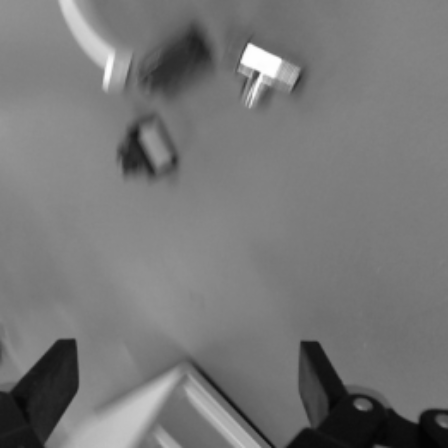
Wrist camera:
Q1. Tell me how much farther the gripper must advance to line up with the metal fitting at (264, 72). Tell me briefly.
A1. It's 11.8 cm.

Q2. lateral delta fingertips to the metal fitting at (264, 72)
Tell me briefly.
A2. 4.8 cm right, more or less.

